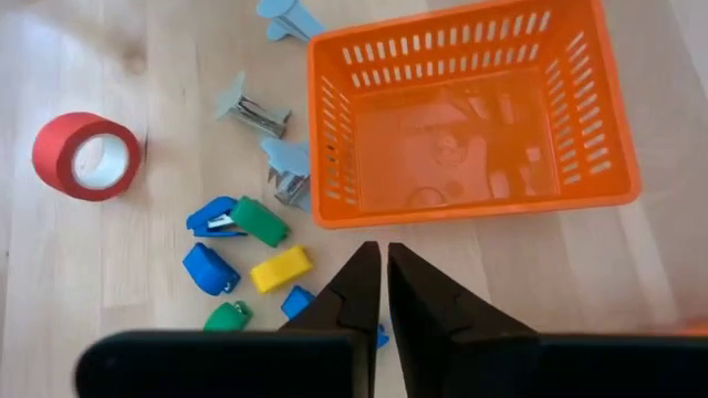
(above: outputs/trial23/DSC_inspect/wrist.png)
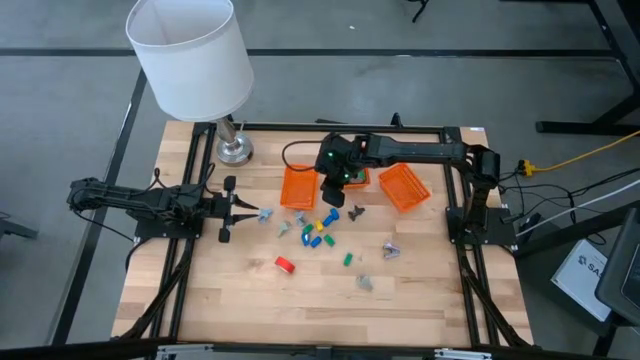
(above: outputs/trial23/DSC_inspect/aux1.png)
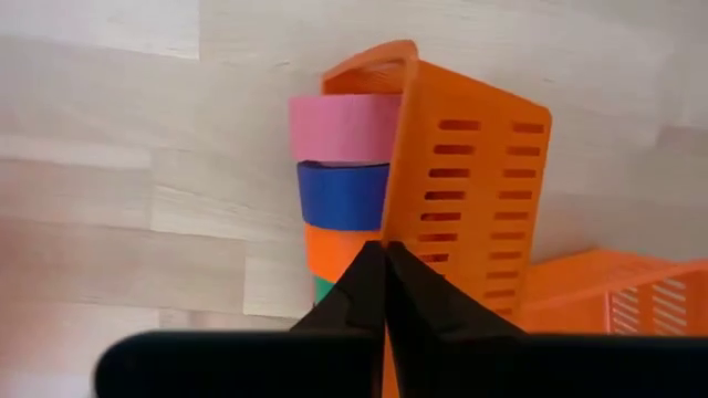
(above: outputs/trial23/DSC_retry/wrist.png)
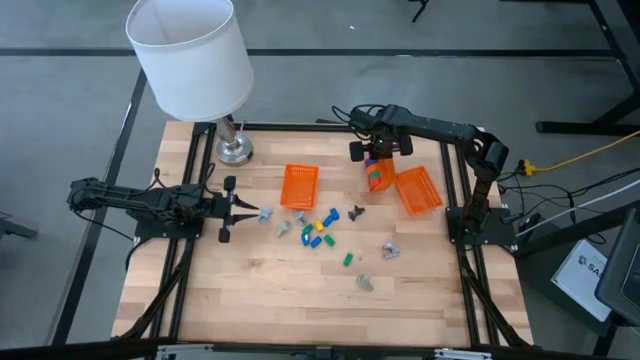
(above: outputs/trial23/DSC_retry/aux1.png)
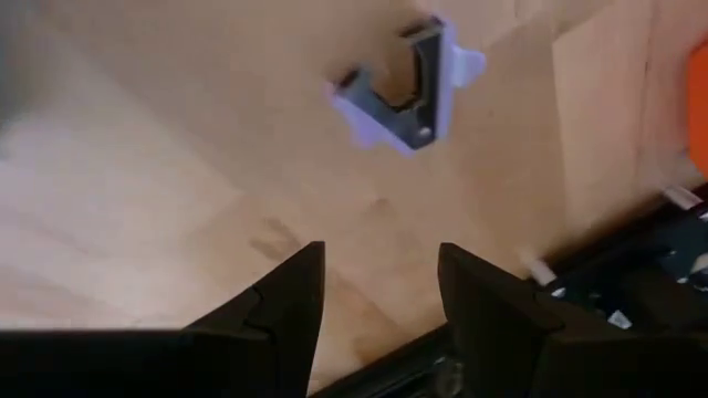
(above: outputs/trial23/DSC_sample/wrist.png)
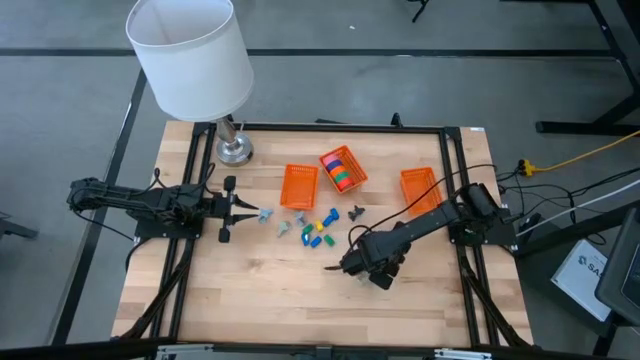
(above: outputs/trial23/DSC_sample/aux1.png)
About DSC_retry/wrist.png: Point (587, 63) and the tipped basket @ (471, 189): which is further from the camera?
Point (587, 63).

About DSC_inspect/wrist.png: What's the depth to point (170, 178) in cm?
Approximately 27.7 cm.

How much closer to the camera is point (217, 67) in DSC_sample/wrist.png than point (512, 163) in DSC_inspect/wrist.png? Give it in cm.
10.3 cm.

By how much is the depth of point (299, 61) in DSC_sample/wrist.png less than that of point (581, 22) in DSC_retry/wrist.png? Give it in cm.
6.3 cm.

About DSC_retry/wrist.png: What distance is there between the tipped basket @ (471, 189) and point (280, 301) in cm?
Approximately 14.2 cm.

